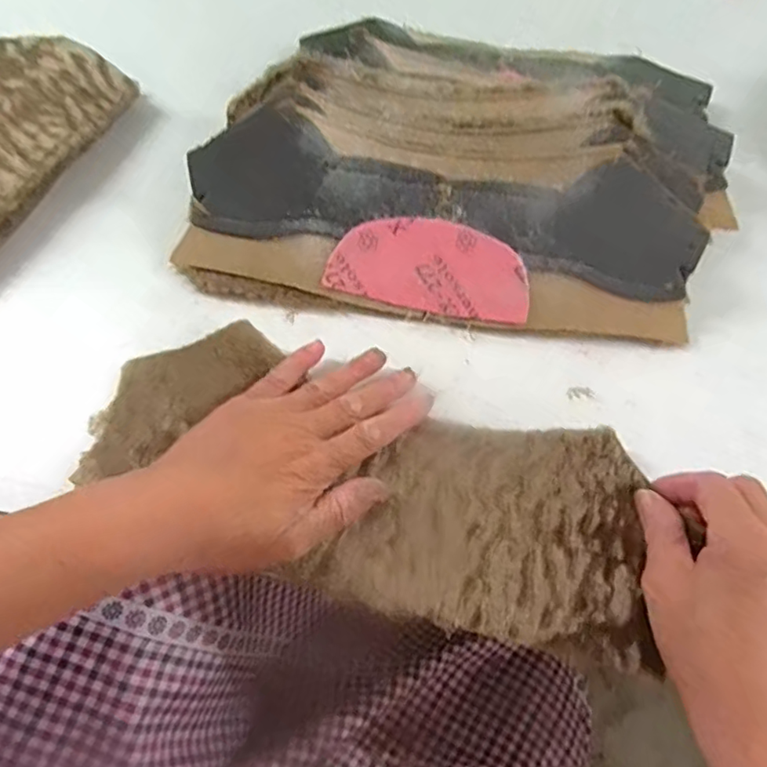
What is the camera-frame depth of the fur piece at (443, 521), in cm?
33.4
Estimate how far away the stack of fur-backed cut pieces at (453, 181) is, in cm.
42.4
